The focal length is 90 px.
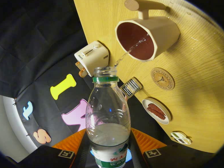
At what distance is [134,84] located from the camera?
423mm

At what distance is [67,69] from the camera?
842mm

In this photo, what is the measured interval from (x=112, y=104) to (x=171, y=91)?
0.257m

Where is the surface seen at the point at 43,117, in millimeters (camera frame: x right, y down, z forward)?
(-678, 362, 683)

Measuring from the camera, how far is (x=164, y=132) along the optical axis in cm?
54.9

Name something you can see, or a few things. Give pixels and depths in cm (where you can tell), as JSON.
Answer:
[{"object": "cup", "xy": [150, 37]}, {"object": "table", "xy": [204, 79]}, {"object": "coaster", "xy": [162, 79], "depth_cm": 26.9}, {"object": "tilted bottle", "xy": [108, 113], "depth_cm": 9.8}]

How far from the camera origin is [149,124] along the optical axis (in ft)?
1.916

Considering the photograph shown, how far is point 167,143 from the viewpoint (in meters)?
0.506

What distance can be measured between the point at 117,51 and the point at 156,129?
656mm

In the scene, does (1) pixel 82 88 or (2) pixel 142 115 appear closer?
(2) pixel 142 115

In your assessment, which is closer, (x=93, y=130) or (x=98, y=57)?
(x=93, y=130)

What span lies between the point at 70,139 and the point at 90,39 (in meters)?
0.632

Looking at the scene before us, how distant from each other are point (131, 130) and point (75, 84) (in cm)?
73.3

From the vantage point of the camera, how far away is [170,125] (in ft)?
1.309

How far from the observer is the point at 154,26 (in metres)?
0.089

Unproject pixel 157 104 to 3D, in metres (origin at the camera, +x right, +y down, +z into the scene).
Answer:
(0.192, 0.096, 0.354)

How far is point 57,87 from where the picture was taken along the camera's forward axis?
2.560 ft
